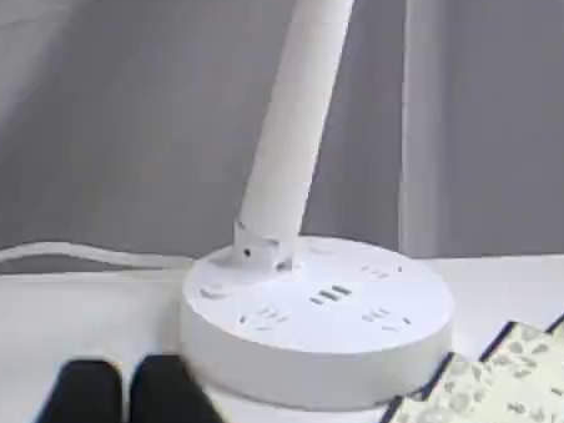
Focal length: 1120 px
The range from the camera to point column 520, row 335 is 624 millimeters.
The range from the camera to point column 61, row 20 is 1387 millimeters.
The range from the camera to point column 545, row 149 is 1499 millimeters.
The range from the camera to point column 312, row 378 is 556 millimeters.
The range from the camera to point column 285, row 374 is 557 millimeters.
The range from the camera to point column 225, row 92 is 1436 millimeters.
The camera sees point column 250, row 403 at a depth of 565 millimeters.
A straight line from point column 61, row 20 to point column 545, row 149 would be 635 millimeters long.
